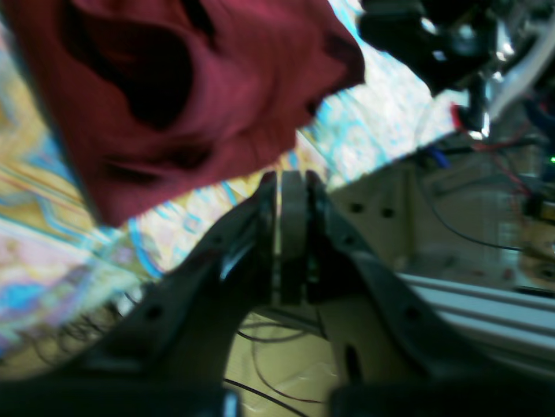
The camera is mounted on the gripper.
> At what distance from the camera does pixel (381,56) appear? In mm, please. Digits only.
441
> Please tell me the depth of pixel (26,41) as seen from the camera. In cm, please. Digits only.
16.4
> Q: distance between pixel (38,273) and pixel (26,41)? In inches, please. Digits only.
4.7
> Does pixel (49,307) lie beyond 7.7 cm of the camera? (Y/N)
Y
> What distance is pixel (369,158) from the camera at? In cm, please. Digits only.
41.6
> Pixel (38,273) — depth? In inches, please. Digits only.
6.6
